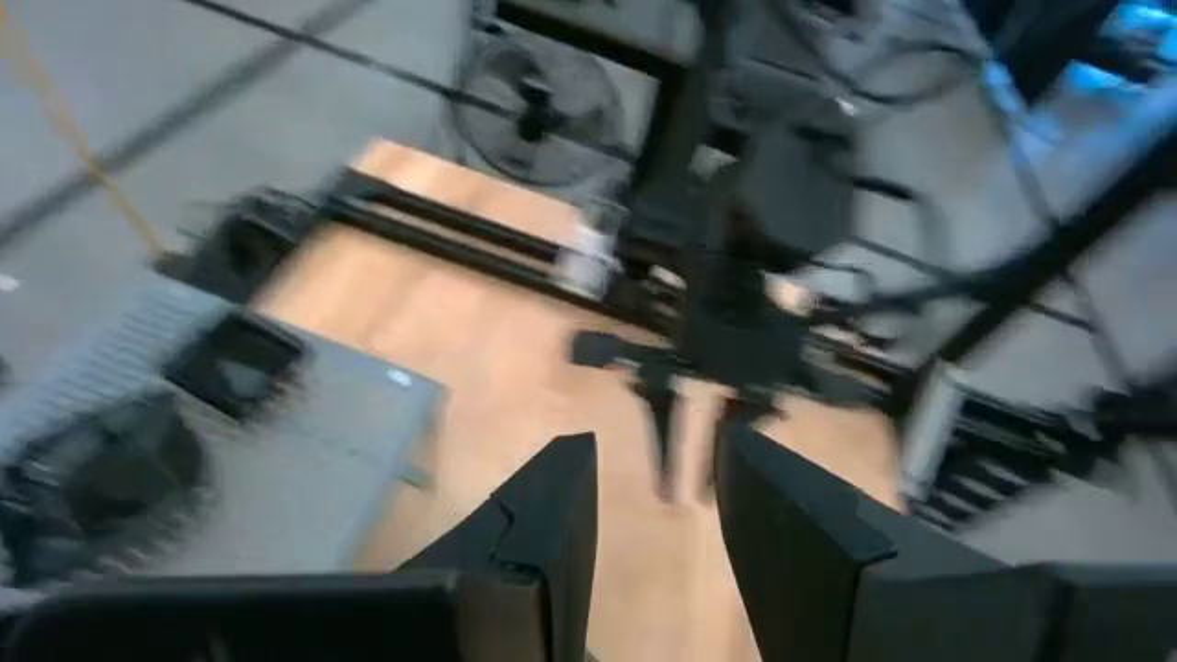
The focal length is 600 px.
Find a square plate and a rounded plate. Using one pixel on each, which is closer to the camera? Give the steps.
Square plate: pixel (232, 359), depth ≈ 37.9 cm
Rounded plate: pixel (111, 458), depth ≈ 31.3 cm
Compare the depths: 31.3 < 37.9
Closer: rounded plate
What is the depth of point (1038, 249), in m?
0.562
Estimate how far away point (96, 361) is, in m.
0.367
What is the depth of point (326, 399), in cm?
39.0
